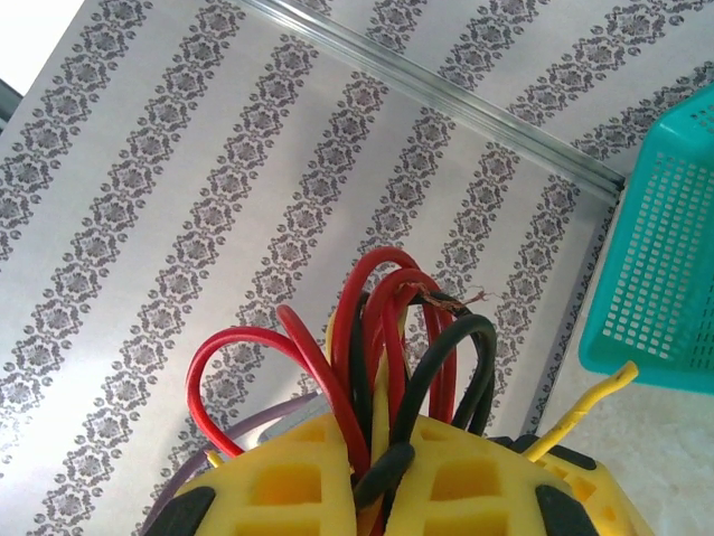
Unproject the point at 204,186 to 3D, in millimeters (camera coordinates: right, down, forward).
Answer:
(-245, -131, 706)

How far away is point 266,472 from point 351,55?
0.79 m

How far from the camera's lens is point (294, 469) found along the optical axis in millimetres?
70

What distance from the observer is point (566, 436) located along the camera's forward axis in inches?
24.46

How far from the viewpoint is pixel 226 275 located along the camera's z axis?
70.2cm

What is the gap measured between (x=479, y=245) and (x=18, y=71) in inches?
34.37

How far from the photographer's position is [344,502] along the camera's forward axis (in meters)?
0.06

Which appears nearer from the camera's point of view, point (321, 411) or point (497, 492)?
point (497, 492)

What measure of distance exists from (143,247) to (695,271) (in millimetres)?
757

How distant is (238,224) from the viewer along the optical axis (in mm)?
712

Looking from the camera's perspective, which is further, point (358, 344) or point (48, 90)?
point (48, 90)

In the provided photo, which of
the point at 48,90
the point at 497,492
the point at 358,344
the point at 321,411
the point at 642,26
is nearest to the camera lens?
the point at 497,492

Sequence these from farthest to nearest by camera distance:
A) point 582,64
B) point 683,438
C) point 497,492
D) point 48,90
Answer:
point 48,90 → point 582,64 → point 683,438 → point 497,492

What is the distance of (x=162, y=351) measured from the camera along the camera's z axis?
0.68m

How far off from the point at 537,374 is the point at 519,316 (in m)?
0.11

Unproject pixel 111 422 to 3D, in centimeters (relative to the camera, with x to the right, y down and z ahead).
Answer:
(-37.1, 23.4, 65.7)

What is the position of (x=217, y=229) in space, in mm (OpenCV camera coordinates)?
(-223, -61, 705)

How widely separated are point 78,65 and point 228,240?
0.36 m

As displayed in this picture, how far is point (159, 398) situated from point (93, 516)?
19.2 centimetres

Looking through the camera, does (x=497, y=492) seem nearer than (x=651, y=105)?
Yes

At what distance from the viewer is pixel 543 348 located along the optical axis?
0.78 m

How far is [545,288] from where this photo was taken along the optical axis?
0.80m

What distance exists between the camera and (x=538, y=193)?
806 mm
